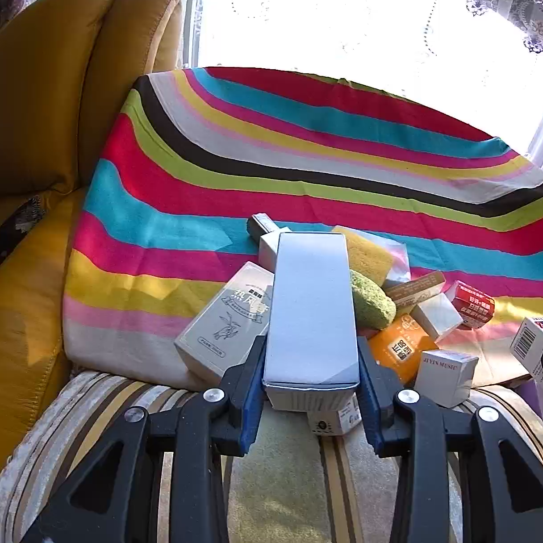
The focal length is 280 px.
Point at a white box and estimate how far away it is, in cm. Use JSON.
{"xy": [312, 352], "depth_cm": 10.1}
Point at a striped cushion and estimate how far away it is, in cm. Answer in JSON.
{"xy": [330, 489], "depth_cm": 11.3}
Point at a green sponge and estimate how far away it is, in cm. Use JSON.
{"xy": [374, 312], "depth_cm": 20.3}
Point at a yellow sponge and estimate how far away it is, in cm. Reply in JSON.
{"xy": [369, 259], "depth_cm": 23.8}
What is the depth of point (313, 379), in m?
0.094
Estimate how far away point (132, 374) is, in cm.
18.9
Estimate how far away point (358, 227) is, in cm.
36.9
